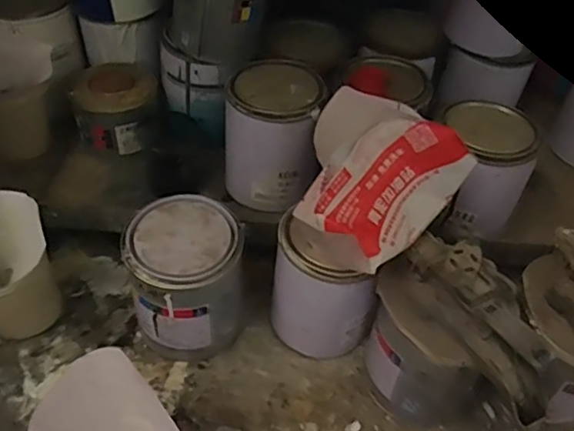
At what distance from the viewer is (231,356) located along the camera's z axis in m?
0.60

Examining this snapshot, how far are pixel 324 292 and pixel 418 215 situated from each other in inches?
4.33

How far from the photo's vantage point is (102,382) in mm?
480

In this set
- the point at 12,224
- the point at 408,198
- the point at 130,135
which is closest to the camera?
the point at 408,198

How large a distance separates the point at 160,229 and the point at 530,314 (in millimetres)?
329

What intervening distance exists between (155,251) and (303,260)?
13.1cm

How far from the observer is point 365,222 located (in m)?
0.48

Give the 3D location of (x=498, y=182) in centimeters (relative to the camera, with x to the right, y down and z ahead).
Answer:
(20.7, -3.2, 57.5)

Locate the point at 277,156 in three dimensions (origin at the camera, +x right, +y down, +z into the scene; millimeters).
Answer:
(-10, -61, 610)

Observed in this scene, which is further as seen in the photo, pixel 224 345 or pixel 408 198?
pixel 224 345

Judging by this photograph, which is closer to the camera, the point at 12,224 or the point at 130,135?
the point at 12,224

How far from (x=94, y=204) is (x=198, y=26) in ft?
0.75

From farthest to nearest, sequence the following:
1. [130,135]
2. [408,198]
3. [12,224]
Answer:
[130,135] → [12,224] → [408,198]

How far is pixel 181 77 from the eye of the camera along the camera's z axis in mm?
659

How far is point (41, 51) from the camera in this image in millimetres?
684

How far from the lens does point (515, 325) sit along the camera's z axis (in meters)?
0.46

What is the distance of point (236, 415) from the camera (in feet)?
1.83

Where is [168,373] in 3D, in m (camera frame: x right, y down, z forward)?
(-0.118, 0.156, 0.582)

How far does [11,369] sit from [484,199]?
19.62 inches

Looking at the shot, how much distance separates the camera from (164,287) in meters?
0.50

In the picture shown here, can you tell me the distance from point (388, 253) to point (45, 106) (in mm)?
453

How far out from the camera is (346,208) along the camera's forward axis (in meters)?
0.48

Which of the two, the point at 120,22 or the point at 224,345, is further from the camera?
the point at 120,22
